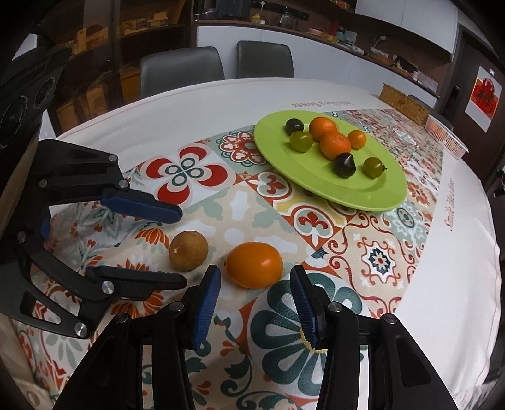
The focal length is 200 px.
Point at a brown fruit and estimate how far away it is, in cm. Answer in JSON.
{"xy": [188, 251], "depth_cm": 11.9}
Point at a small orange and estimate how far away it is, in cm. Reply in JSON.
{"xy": [356, 137], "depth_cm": 24.4}
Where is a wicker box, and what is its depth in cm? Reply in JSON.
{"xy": [393, 97], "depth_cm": 61.2}
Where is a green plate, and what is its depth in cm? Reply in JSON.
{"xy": [309, 168], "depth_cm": 21.2}
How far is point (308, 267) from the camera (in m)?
0.144
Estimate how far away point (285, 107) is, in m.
0.344
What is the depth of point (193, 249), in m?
0.121
